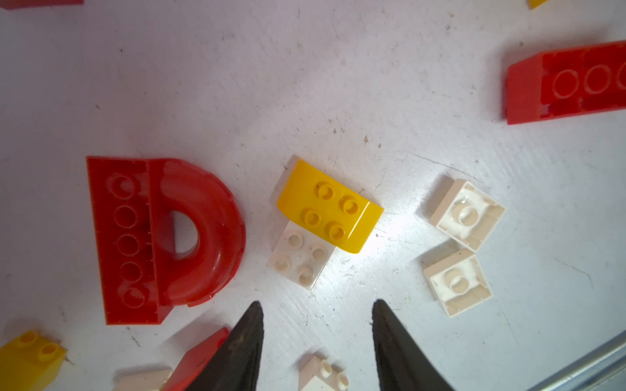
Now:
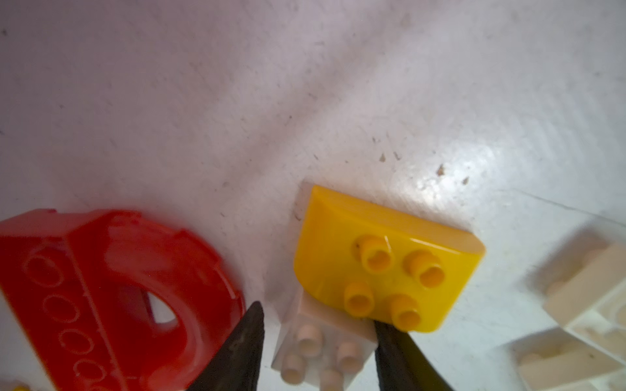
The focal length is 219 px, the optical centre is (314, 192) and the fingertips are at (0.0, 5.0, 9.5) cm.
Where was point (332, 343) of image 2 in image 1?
[308, 239]
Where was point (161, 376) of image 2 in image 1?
[180, 284]
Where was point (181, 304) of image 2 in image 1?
[205, 221]
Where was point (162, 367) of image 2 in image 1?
[179, 279]
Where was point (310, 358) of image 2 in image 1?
[294, 249]
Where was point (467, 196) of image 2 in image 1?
[381, 155]
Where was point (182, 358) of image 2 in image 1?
[198, 267]
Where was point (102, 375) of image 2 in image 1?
[138, 277]
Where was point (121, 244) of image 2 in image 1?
[170, 178]
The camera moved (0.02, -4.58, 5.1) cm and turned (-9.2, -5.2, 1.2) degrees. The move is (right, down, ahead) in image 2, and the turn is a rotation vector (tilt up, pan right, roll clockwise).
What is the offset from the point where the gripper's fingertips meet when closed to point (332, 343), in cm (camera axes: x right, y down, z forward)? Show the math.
Same point in image 1: (308, 239)
Lens distortion: small
With the camera's turn undone = (308, 239) rotated by (9.2, 5.2, -1.2) degrees = (328, 203)
Shift in y = 203 - 343 = -140 px
Pixels from centre = 203 - 192 = 11 px
Depth = (focal length * move down - pixels from centre * move ahead) / shift = (219 * (-4.58) - 11 * 5.1) / (-140) = (-1003.02 - 56.1) / (-140) = -1059.12 / (-140) = 7.6 cm
Right of the camera ≈ 0.6 cm
Down from the camera ≈ 4.9 cm
Offset = (right, down, depth) - fingertips = (0.6, 4.9, 7.6) - (0.0, 5.0, 9.5) = (0.6, -0.1, -1.9) cm
Between the fingers? maybe
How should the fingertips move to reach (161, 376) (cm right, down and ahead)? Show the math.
Same point in image 1: (180, 284)
Lens distortion: small
With the camera's turn undone = (180, 284) rotated by (9.2, 5.2, -1.2) degrees = (213, 244)
Shift in y = 244 - 376 = -132 px
Pixels from centre = 244 - 192 = 52 px
Depth = (focal length * move down - pixels from centre * move ahead) / shift = (219 * (-4.58) - 52 * 5.1) / (-132) = (-1003.02 - 265.2) / (-132) = -1268.22 / (-132) = 9.6 cm
Right of the camera ≈ -6.7 cm
Down from the camera ≈ 7.5 cm
Offset = (right, down, depth) - fingertips = (-6.7, 7.5, 9.6) - (0.0, 5.0, 9.5) = (-6.7, 2.5, 0.1) cm
Between the fingers? no
